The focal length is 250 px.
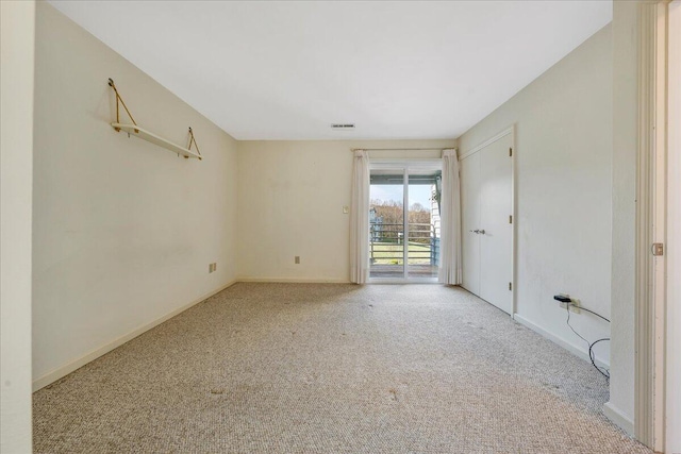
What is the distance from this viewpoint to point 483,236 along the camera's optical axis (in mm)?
3439

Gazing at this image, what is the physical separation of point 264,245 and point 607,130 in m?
4.23

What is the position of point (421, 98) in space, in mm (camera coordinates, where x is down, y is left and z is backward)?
(-1449, -916, -2816)

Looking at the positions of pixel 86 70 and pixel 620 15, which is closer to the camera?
pixel 620 15

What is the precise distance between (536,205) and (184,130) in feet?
12.9

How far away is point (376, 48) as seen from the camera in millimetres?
2010

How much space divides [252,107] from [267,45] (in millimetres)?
1220

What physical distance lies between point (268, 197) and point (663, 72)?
420 centimetres

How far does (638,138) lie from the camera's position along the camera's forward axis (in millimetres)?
1212

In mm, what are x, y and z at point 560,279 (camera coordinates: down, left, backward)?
(452, -1906, -2170)

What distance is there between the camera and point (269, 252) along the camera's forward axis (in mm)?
4348

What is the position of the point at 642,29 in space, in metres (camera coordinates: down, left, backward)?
(-0.95, -1.45, -1.21)

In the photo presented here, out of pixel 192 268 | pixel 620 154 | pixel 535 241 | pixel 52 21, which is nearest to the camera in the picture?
pixel 620 154

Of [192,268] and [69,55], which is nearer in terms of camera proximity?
[69,55]

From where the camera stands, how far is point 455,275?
4098mm

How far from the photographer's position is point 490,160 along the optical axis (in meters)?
3.25

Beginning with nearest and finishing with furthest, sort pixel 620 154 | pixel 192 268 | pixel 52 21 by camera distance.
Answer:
pixel 620 154 < pixel 52 21 < pixel 192 268

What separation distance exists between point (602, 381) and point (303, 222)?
374 cm

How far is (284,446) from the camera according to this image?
3.89 feet

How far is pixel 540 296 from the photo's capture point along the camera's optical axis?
239 centimetres

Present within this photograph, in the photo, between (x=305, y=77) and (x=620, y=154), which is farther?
(x=305, y=77)

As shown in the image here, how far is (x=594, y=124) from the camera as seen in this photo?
186cm

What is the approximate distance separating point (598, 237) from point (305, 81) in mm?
2801
